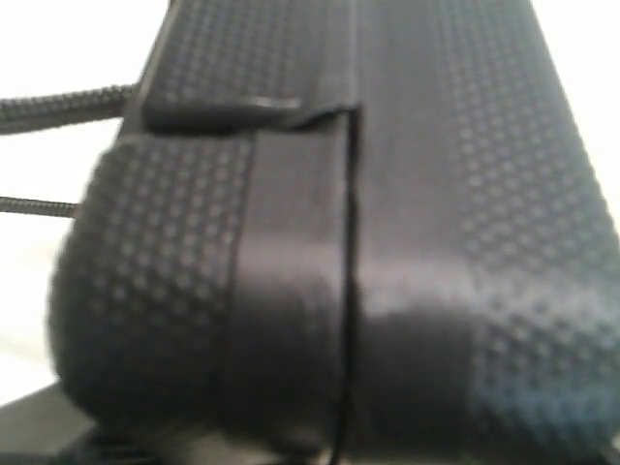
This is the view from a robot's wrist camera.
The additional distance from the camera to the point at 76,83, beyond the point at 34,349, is 0.08 m.
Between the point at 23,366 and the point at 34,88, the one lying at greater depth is the point at 34,88.
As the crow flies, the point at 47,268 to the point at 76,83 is 0.12 m.
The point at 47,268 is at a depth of 0.22 m.
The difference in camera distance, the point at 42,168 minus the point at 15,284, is 0.03 m.
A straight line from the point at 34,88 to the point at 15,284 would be 0.12 m long.
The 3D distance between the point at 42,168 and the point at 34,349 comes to 0.09 m.
